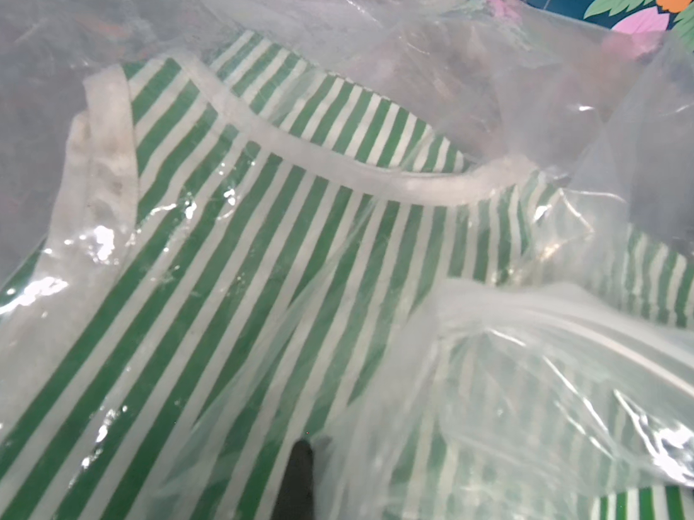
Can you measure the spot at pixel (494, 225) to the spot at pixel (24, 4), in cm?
24.3 cm

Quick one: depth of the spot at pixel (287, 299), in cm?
15.7 cm

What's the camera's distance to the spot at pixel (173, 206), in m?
0.154 m

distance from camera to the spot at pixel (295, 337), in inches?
6.1 in

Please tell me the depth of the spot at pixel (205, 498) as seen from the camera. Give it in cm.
13.2 cm

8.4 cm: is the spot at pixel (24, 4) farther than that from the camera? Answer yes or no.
Yes

